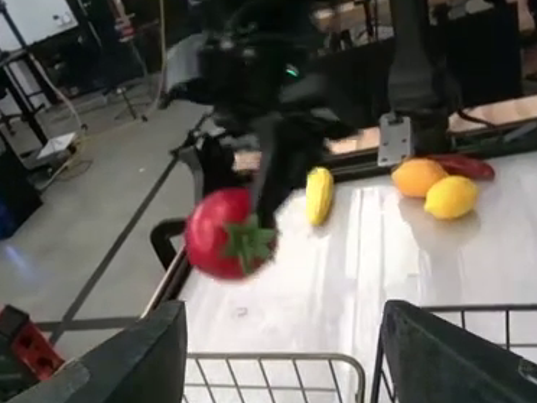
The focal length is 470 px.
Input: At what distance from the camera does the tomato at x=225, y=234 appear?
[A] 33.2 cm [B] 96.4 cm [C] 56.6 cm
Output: [A] 33.2 cm
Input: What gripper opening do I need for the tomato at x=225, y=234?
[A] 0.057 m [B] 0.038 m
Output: [A] 0.057 m
